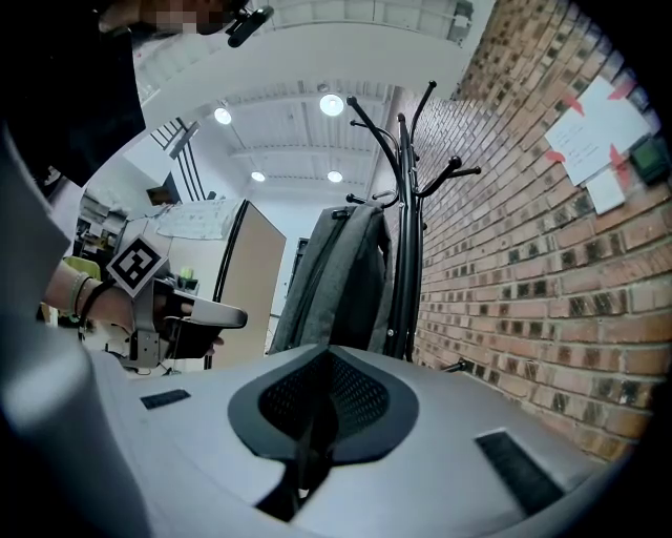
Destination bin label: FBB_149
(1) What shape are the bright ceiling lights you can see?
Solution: Round
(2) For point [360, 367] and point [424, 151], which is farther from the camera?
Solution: Point [424, 151]
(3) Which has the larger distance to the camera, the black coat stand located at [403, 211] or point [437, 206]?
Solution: Point [437, 206]
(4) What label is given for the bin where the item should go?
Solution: FBB_149
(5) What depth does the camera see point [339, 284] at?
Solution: About 0.170 m
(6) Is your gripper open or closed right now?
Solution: Closed
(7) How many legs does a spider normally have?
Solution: Eight
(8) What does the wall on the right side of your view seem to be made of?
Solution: Brick
